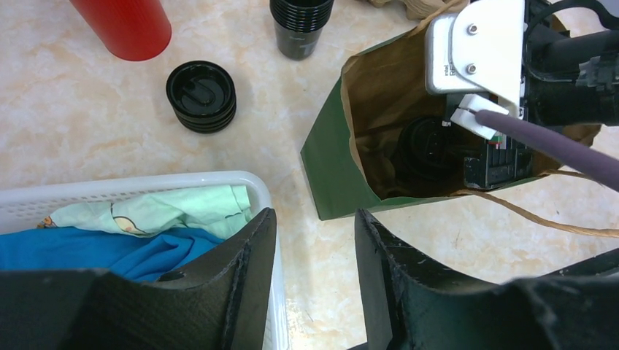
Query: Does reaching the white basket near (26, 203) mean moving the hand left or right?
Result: left
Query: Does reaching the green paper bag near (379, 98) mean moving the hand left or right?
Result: right
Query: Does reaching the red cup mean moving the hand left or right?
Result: left
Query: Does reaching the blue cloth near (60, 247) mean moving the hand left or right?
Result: left
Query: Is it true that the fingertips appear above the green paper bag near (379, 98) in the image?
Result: no
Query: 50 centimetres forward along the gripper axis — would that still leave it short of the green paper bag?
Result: no
